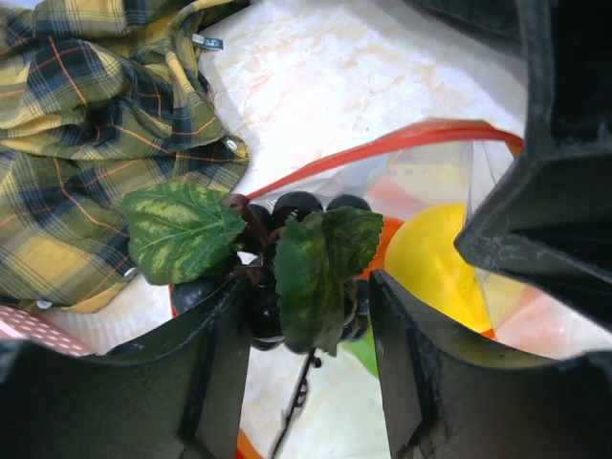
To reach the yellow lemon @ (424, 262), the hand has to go right.
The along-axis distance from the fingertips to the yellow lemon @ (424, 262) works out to 1.4in.
